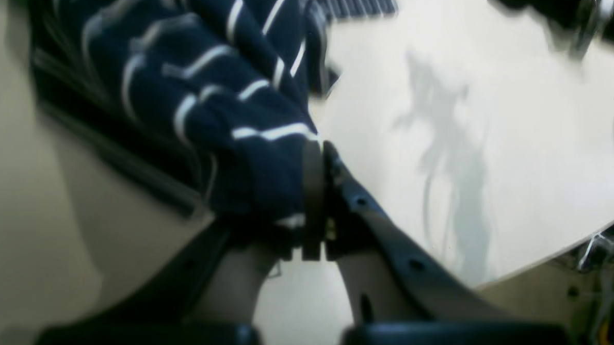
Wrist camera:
From where the picture was taken, the spot at x=43, y=317 is about 18.0 cm away.
The spot at x=482, y=116 sits 37.2 cm from the camera.
The estimated depth of the spot at x=96, y=193 from the camera is 20.0 cm.
The z-distance from the camera to the spot at x=265, y=308 is 24.5 cm.
The camera sees the spot at x=319, y=332 at a depth of 26.3 cm.
Seen from the camera, the spot at x=147, y=180 lies at a depth of 20.9 cm.
